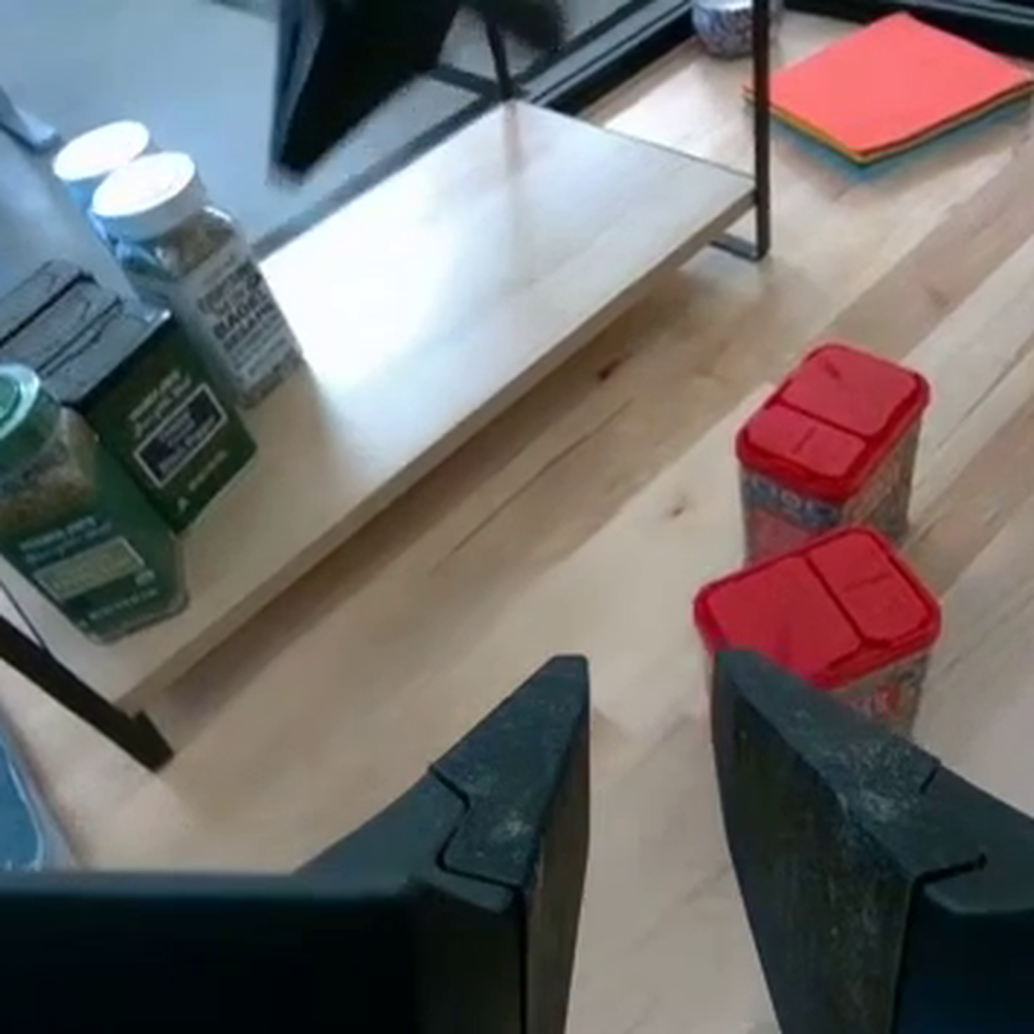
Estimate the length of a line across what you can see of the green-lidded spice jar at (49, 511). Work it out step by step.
Actual size ≈ 4.8 cm
Edge pixels: (6, 555), (106, 455)
Size in the image = sqrt((106 - 6)^2 + (555 - 455)^2) = 141 px
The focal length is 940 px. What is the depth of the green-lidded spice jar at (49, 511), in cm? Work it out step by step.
Depth = focal length * actual size / size in the image = 940 * 4.8 / 141 = 32.0 cm
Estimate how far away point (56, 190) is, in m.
2.64
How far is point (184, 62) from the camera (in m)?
3.05
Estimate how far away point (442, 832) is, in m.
0.06
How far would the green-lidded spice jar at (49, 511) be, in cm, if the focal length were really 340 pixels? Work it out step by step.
Depth = focal length * actual size / size in the image = 340 * 4.8 / 141 = 11.6 cm
